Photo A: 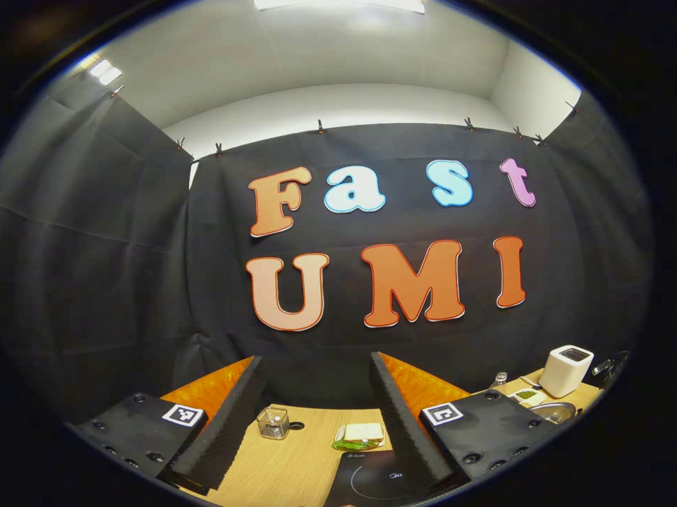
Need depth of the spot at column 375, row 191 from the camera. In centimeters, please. 79.4 centimeters
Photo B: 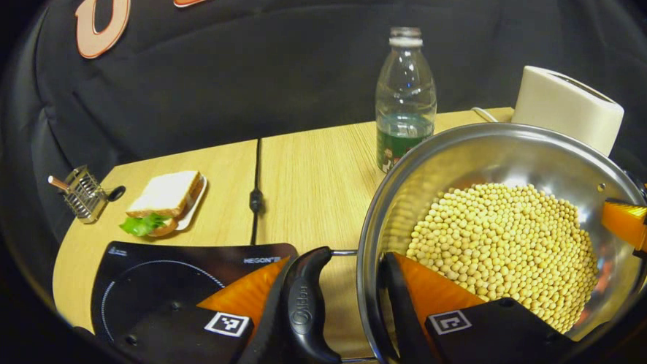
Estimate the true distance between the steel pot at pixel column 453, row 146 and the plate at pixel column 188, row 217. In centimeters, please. 33.4 centimeters
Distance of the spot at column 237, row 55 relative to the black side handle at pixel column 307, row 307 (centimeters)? 49.5 centimeters
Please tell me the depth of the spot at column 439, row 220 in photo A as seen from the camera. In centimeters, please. 73.6 centimeters
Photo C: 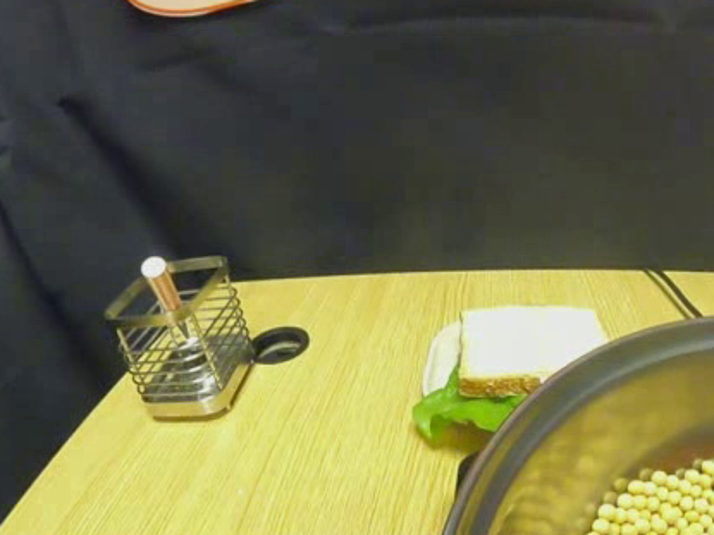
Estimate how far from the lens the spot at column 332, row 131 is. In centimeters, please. 57.8 centimeters
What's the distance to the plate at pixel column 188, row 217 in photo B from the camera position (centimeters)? 28.8 centimeters
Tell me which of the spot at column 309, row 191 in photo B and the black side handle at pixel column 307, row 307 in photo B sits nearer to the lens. The black side handle at pixel column 307, row 307 in photo B
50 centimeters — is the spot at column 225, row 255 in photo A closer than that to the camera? No
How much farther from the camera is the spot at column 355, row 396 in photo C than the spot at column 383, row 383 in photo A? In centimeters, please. 36.5 centimeters
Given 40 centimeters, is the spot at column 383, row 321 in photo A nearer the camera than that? No
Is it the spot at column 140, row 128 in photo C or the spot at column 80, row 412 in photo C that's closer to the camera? The spot at column 140, row 128 in photo C
